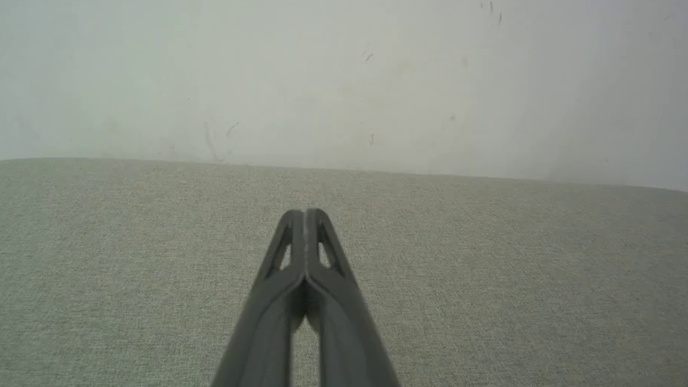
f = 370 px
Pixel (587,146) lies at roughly 67.8 cm from the camera.
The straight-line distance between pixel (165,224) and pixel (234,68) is 28.9 cm.
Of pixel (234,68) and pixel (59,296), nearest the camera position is pixel (59,296).
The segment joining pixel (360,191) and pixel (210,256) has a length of 18.8 cm.
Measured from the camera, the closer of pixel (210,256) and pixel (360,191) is pixel (210,256).
